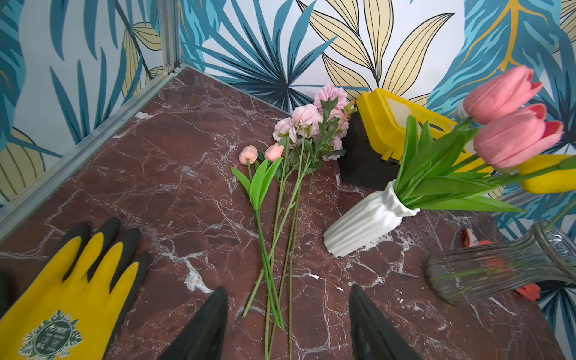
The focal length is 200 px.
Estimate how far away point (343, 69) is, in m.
0.530
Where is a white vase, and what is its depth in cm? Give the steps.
Pixel: (376, 214)
Endpoints: (356, 204), (378, 237)
Span in pixels = √((378 − 356)² + (237 − 204)²) = 40 px
Physical span ≈ 5.9 cm
Depth = focal length × physical span ÷ span in pixels = 200 × 5.9 ÷ 40 = 29.5 cm
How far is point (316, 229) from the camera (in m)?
0.421
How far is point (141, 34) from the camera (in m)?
0.445
